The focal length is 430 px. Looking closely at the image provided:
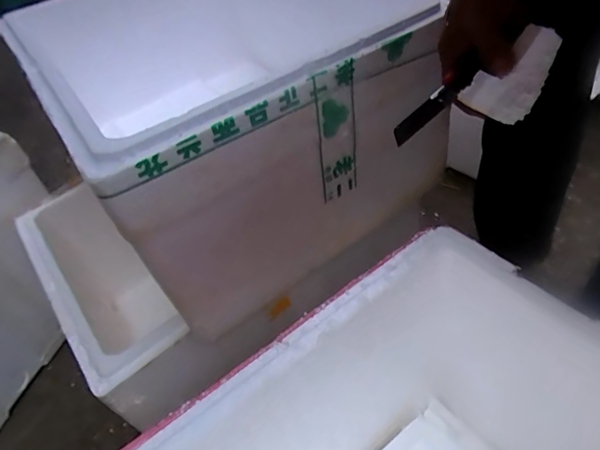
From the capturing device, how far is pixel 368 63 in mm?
435

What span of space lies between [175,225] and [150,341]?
240mm

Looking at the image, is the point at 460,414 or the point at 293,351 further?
the point at 460,414

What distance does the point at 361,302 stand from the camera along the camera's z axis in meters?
0.373

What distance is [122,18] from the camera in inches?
32.15

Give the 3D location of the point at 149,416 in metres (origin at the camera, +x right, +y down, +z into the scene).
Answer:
(-0.195, 0.250, 0.607)

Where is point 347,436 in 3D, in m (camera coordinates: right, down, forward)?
(0.055, 0.233, 0.491)

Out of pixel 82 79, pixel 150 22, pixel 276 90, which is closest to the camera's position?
pixel 276 90

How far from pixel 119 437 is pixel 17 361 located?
24.8 cm

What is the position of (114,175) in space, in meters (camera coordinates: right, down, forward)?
(-0.147, -0.041, 0.358)

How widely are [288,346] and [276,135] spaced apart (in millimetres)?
196

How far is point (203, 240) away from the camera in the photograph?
44.1cm

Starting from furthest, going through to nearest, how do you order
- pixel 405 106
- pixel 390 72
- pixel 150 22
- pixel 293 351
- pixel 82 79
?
pixel 150 22 > pixel 82 79 > pixel 405 106 > pixel 390 72 > pixel 293 351

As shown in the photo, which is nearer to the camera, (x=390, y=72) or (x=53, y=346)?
(x=390, y=72)

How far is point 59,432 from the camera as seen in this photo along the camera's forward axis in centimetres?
85.1

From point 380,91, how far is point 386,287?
0.224 metres

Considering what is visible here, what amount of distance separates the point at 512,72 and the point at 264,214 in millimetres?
281

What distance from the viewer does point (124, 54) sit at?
0.826 meters

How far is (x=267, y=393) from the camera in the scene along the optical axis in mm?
340

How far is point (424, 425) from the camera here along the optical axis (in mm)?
538

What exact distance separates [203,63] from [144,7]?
164 mm

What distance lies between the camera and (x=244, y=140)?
40.1 centimetres
